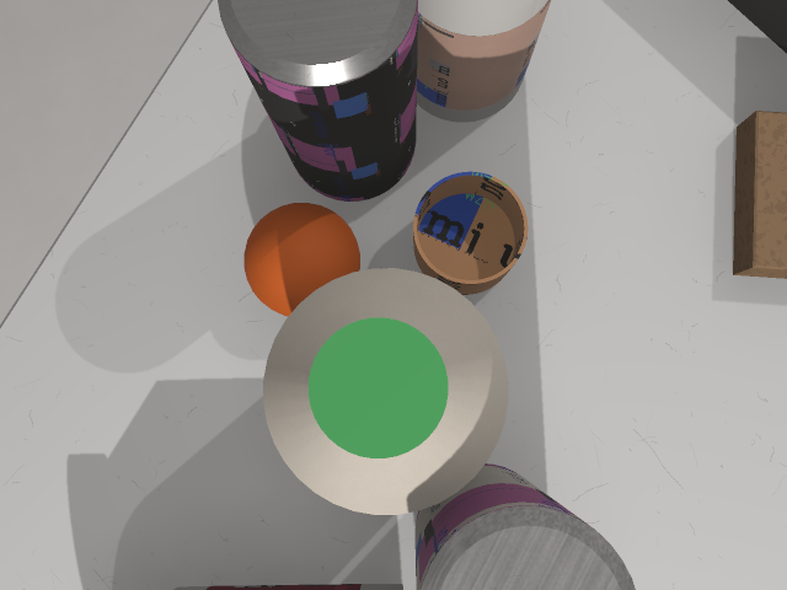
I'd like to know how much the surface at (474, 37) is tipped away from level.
89°
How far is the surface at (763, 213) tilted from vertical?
89°
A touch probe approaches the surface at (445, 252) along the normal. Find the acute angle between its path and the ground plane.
90°
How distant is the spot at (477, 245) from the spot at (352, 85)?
12.9 cm
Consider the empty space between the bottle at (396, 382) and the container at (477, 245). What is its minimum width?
1.3 cm
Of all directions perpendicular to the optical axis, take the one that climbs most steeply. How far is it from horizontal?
7°
